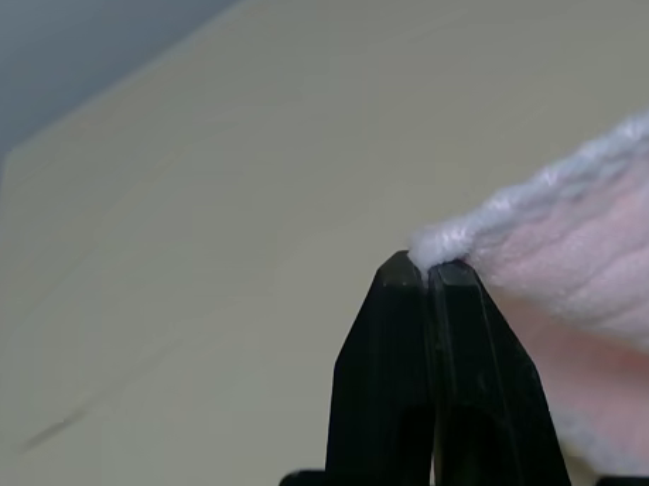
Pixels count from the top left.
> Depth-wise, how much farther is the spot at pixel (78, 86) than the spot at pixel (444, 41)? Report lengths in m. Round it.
Roughly 0.72 m.
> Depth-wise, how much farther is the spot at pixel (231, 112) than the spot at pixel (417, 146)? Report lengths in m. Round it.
Roughly 0.19 m.
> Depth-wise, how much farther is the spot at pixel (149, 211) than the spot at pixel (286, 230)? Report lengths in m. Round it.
Roughly 0.12 m.
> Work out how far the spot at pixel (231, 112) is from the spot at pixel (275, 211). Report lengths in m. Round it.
Roughly 0.21 m.
